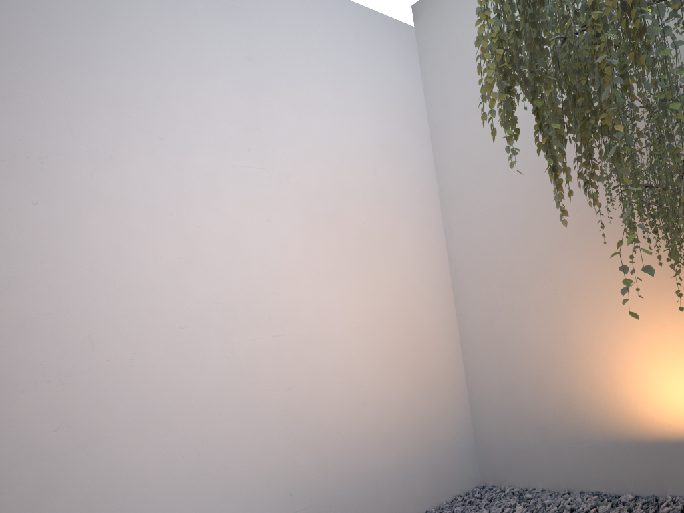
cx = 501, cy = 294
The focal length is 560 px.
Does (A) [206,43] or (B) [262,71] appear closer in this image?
(A) [206,43]

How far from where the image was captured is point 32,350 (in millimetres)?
2101

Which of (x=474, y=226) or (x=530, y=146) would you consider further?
(x=474, y=226)

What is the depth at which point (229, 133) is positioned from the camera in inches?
111

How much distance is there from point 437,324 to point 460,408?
1.90ft

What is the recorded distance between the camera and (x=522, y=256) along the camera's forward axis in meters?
3.46

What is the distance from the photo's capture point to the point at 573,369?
3.25 metres

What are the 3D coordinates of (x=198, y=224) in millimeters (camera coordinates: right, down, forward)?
(-1421, -327, 2636)

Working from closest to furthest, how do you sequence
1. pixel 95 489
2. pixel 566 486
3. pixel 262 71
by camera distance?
pixel 95 489 < pixel 262 71 < pixel 566 486

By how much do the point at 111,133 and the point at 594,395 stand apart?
2.67m

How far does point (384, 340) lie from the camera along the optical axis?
334cm

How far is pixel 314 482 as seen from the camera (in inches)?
113

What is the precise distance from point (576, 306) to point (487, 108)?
1418mm

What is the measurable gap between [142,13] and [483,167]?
6.32ft

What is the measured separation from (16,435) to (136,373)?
43 centimetres

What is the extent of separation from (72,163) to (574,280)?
2417 millimetres

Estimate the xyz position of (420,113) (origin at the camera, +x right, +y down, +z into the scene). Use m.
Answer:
(-0.58, -1.26, 3.89)

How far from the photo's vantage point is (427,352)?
141 inches

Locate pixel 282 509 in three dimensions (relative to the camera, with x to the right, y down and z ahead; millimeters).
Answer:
(-1034, 1039, 2716)

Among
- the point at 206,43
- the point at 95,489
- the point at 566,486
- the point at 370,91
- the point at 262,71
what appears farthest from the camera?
the point at 370,91

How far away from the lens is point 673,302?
285cm

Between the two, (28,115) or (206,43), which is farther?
(206,43)

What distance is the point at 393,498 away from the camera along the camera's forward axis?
321 cm
